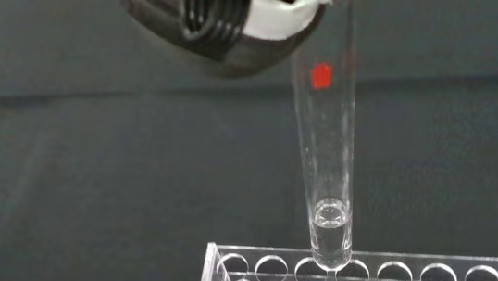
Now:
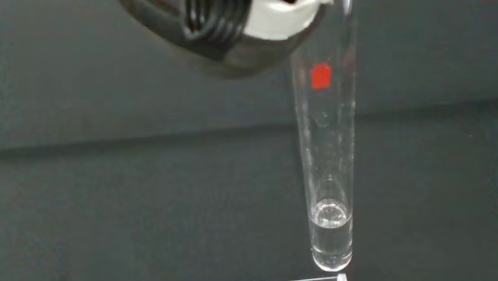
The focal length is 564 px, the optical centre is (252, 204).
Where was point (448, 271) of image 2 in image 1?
out of view
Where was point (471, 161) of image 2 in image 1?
out of view
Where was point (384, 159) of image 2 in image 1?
out of view
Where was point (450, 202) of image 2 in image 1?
out of view
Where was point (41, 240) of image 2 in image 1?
[265, 183]
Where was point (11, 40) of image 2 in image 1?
out of view
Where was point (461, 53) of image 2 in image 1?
out of view
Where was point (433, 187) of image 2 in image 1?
out of view
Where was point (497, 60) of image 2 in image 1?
out of view
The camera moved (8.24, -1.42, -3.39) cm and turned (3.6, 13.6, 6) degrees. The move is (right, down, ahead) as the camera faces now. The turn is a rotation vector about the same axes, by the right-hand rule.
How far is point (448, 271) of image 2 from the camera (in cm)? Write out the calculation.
In image 1: out of view, so can't triangulate
Depth by eye: about 46.4 cm
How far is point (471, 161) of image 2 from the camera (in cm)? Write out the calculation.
In image 1: out of view, so can't triangulate
Depth by eye: about 53.3 cm
